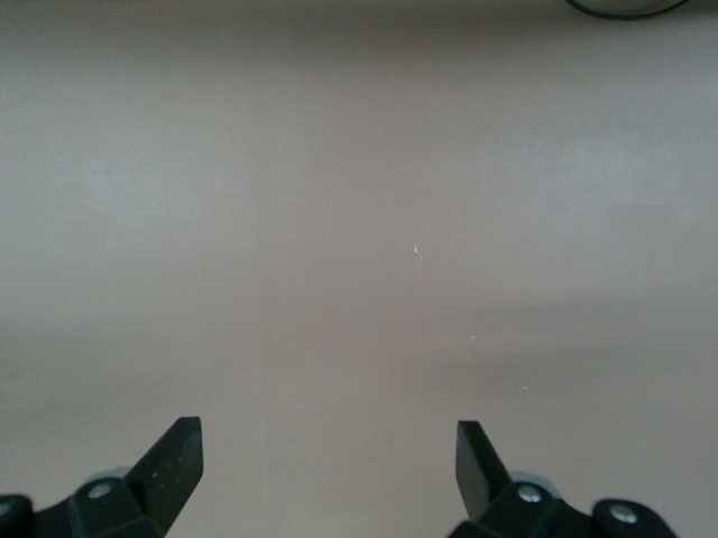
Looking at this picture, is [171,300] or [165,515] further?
[171,300]

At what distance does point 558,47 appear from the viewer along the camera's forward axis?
538mm

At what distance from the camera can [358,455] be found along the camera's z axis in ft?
1.91

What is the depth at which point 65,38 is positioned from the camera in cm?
51.8

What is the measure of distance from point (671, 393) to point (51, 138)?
34.39 inches

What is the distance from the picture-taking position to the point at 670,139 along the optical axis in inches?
21.82

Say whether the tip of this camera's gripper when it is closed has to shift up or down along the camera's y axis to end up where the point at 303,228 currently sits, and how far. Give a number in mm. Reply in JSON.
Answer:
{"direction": "up", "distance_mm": 114}

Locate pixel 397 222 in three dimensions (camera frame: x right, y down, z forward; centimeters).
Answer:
(4.6, -6.1, 55.4)

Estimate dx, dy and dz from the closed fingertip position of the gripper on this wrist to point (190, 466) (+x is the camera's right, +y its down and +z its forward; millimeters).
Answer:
(-45, 4, -24)

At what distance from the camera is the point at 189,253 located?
0.55 meters

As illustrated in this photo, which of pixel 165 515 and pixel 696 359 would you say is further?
pixel 696 359

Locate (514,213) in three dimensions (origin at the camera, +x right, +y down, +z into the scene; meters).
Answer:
(0.196, -0.074, 0.557)

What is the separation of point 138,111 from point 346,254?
1.018 feet

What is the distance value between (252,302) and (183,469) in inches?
17.01

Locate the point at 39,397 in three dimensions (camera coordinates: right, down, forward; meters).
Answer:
(-0.419, 0.165, 0.559)

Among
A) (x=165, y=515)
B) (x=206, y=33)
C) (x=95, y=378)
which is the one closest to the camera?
(x=165, y=515)

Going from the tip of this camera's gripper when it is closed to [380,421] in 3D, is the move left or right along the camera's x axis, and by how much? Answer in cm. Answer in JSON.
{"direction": "right", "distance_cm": 3.6}

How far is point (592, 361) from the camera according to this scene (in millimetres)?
580

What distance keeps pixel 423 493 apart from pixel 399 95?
1.726ft

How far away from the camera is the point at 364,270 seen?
0.56 meters

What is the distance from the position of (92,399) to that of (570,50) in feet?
2.48

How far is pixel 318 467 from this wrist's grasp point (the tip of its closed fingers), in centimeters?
46.7

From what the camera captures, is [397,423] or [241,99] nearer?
[241,99]

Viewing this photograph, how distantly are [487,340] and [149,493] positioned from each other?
51.0 centimetres

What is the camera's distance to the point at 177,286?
55.2 centimetres

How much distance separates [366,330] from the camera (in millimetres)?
565

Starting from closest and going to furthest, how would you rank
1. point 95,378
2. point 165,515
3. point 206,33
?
point 165,515 < point 206,33 < point 95,378
